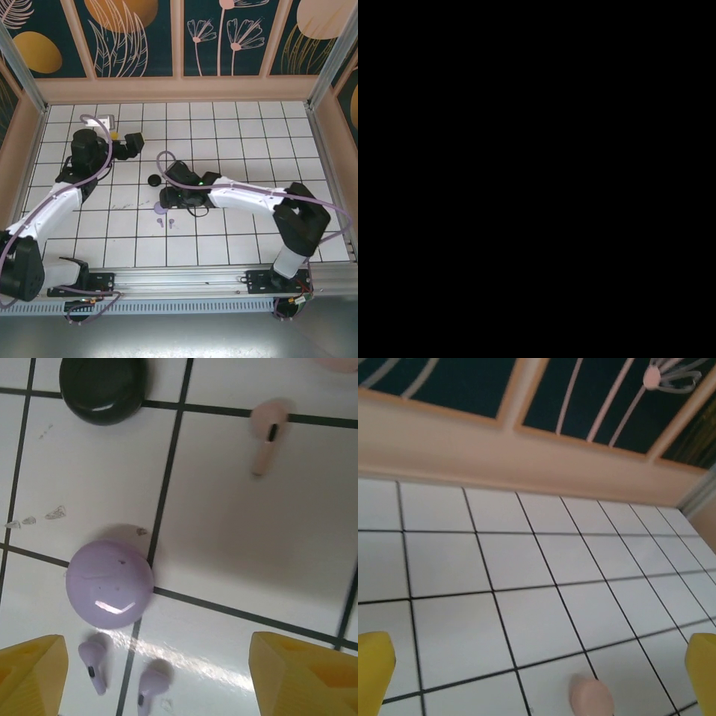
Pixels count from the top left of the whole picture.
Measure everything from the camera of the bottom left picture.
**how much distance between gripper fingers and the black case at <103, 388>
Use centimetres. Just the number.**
12.8

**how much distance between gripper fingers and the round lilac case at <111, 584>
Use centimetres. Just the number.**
6.3

